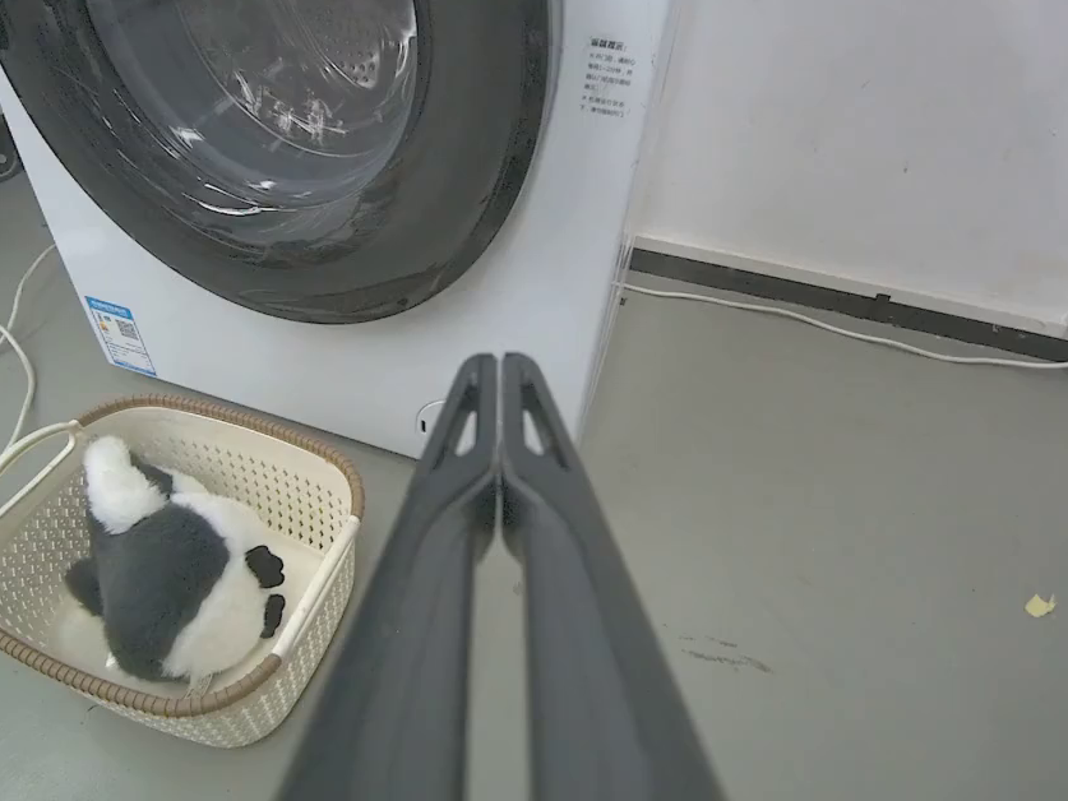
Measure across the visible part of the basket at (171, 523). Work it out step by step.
Real size ≈ 25.7 cm
Endpoints: (86, 695), (229, 409)
Apparent size = √((229 - 86)² + (695 - 409)²) = 320 px
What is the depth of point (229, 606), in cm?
49.9
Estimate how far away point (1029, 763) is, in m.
0.521
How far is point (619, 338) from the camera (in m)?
0.957
